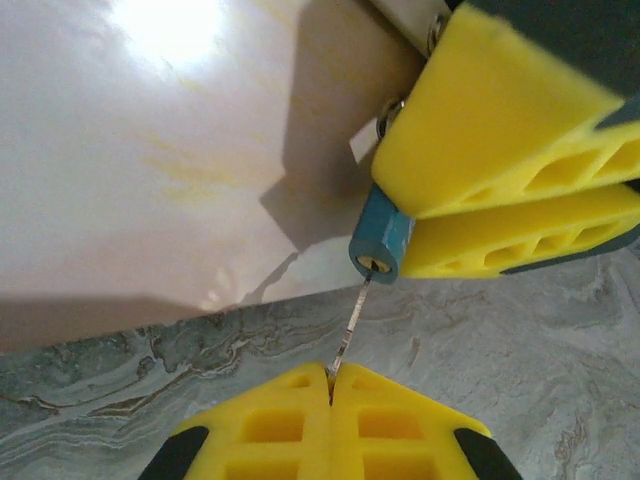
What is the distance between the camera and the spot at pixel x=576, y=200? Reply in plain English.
Seen from the camera, the spot at pixel x=576, y=200 lies at a depth of 8.3 centimeters.
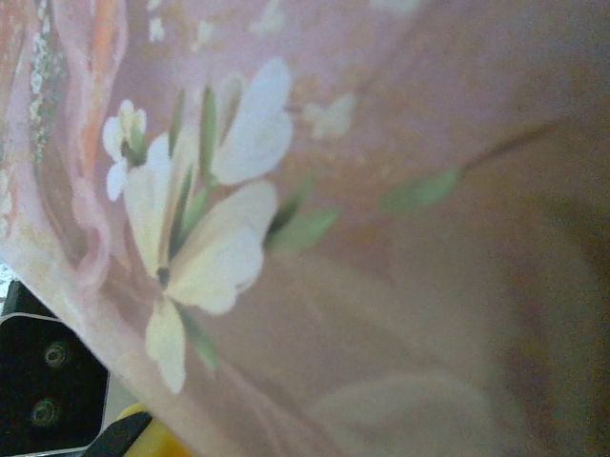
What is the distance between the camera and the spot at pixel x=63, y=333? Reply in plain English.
Seen from the camera, the spot at pixel x=63, y=333 lies at a depth of 11.7 centimeters.
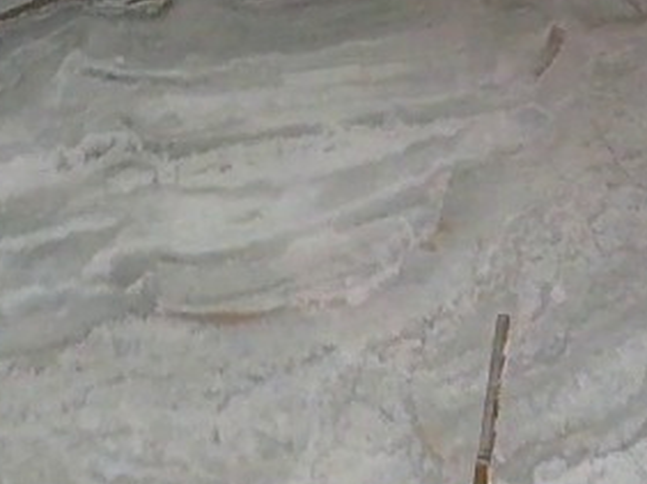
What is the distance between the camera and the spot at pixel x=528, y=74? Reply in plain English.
Seen from the camera, the spot at pixel x=528, y=74 lies at a depth of 26.1 centimeters.
